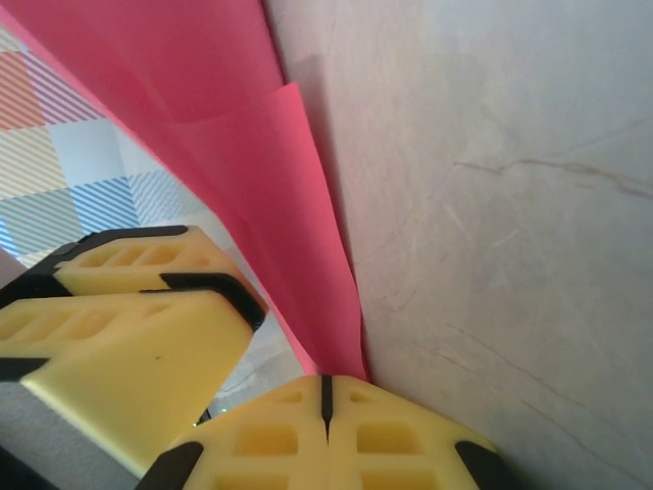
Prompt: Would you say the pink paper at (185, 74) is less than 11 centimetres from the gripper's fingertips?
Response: Yes

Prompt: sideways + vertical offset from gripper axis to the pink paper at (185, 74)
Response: Left: 2.9 centimetres, then up: 6.8 centimetres

